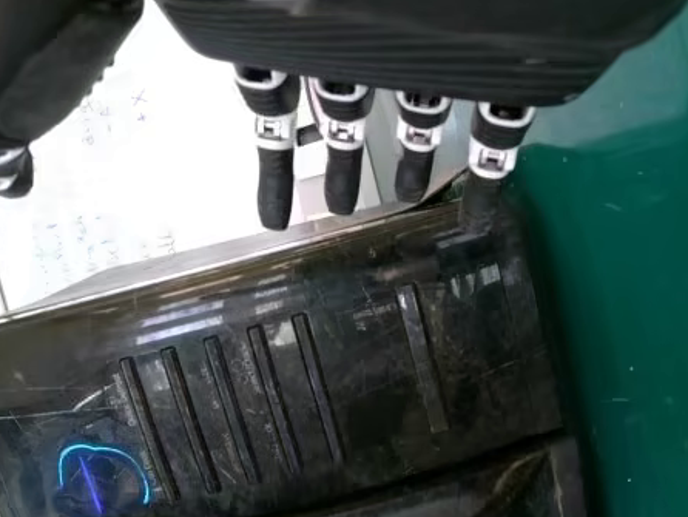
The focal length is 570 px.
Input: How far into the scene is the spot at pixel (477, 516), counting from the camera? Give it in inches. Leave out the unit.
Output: 8.5
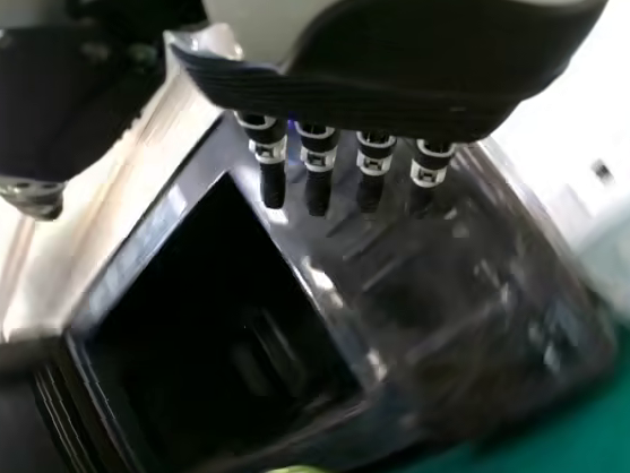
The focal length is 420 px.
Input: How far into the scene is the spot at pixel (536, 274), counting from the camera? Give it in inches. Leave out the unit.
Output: 6.6
